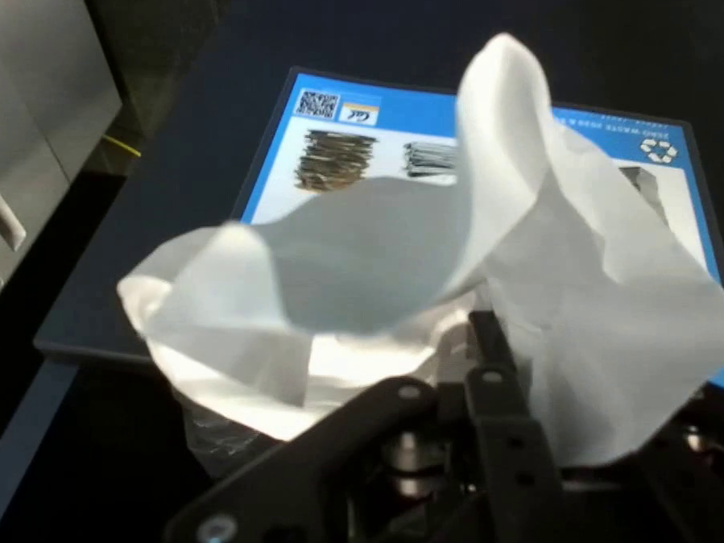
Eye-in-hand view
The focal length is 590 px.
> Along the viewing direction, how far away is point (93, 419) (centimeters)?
29.9cm
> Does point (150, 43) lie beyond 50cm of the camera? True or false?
true
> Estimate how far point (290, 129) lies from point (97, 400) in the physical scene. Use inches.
8.0in
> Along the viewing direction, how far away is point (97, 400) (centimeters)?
30.3cm
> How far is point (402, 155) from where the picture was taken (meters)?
0.384m
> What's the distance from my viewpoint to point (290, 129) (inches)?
15.7in
